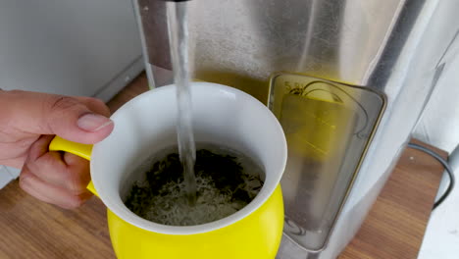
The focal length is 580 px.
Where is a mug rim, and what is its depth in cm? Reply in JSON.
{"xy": [206, 226], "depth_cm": 26.3}
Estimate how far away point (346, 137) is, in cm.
29.6
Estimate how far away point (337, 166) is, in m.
0.31
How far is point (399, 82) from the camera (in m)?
0.26
